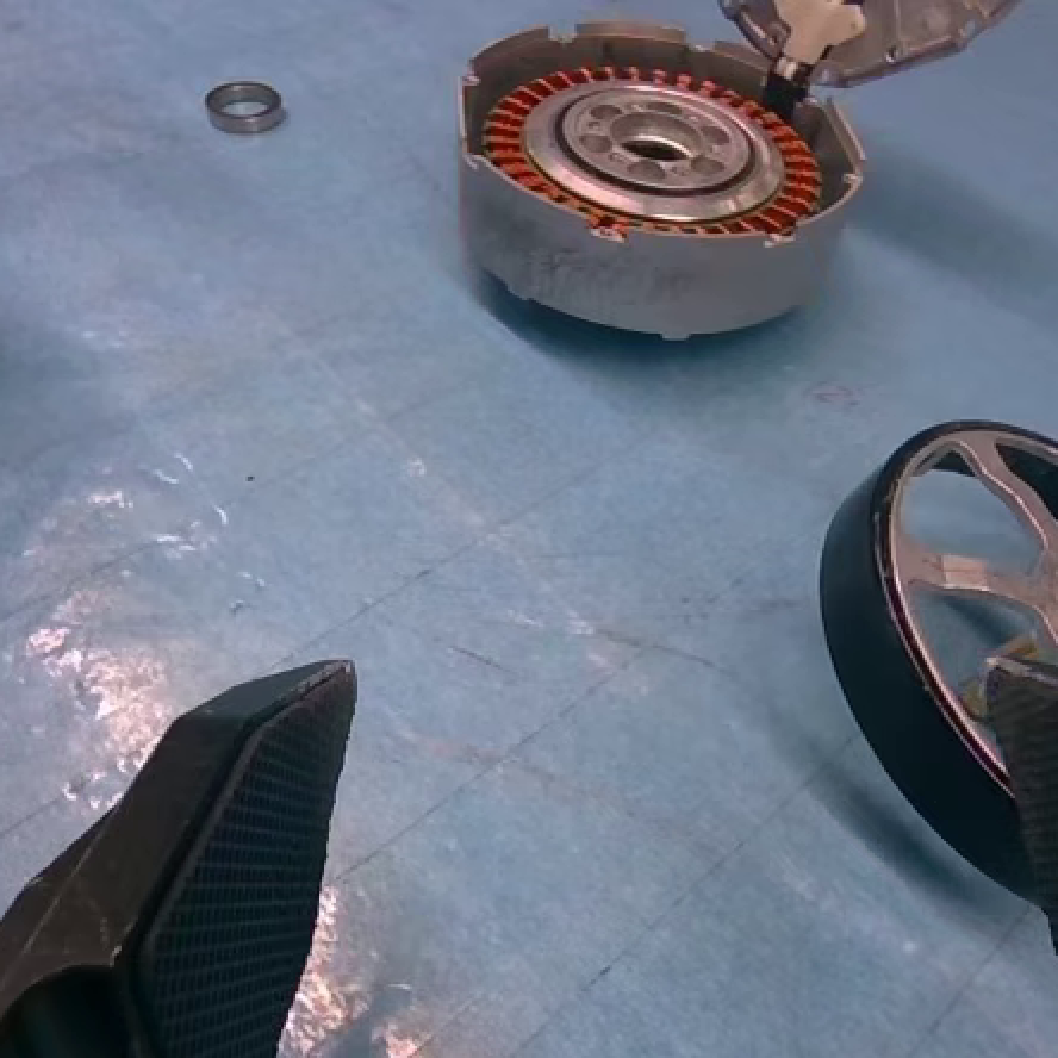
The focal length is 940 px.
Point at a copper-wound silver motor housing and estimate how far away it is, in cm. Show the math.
Position in the image: (642, 272)
Opposite edges: (460, 140), (843, 217)
Apparent size = √((843 - 460)² + (217 - 140)²) = 391 px
True size ≈ 9.0 cm
Depth = focal length · true size / apparent size = 940 · 9.0 / 391 = 21.6 cm
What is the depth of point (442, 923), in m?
0.141
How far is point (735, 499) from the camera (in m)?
0.199
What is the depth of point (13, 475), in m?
0.180
